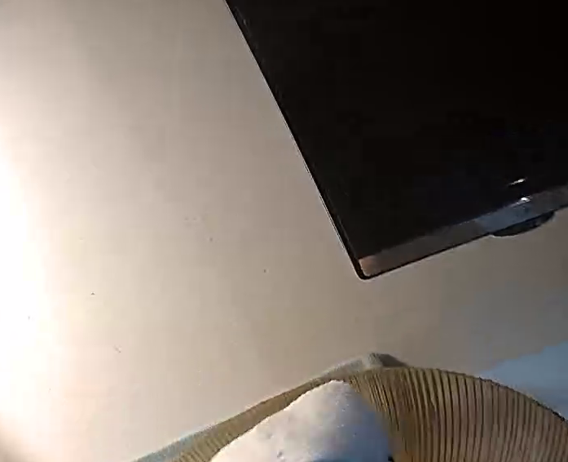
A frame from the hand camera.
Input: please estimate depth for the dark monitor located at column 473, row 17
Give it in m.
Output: 0.130
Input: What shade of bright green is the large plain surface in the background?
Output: The surface is not green; it is a pale beige or cream colour.
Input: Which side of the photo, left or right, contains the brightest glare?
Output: The left side
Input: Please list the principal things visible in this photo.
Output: Dark screen, pale surface, ribbed tan object, white object
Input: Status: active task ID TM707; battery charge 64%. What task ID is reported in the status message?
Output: TM707
